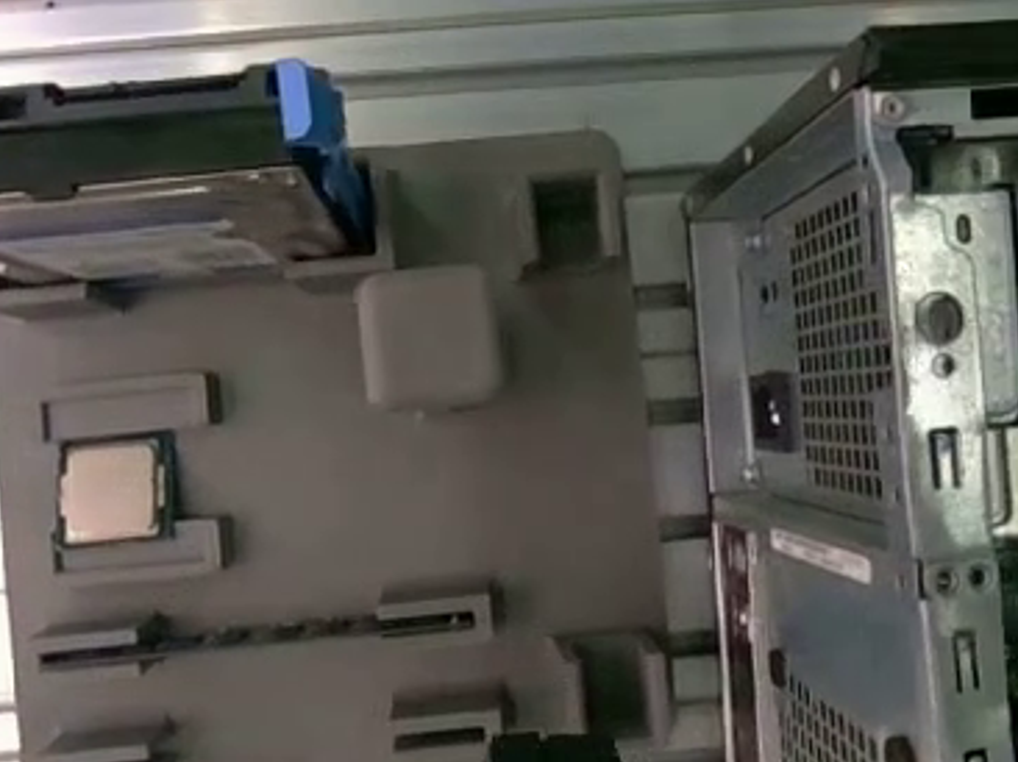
In camera coordinates, the small chip at pixel x=112, y=479 has a depth of 14 in.
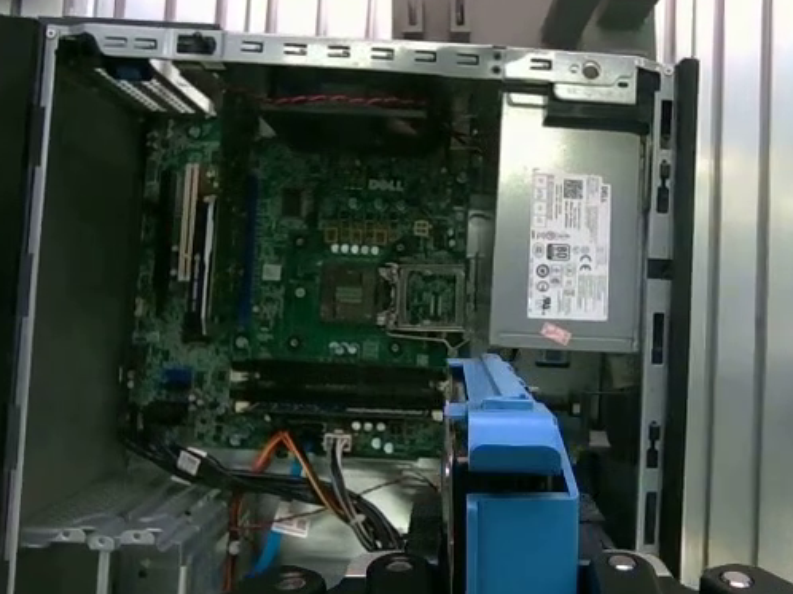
In camera coordinates, the square chip at pixel x=346, y=284 has a depth of 19 in.
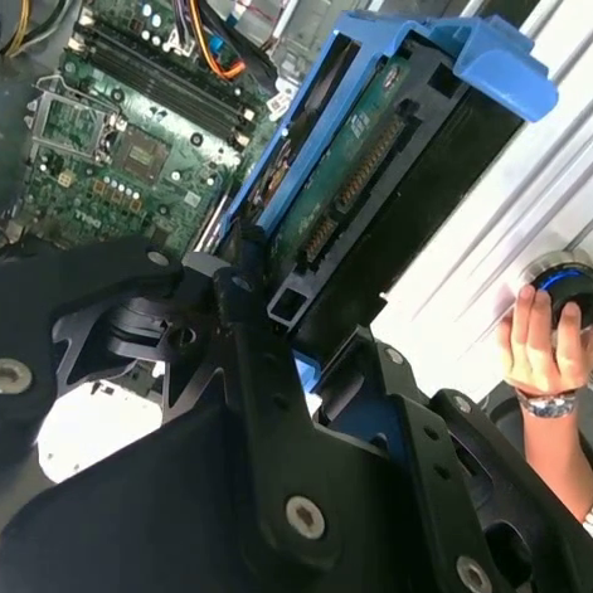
In camera coordinates, the square chip at pixel x=141, y=156 has a depth of 18 in.
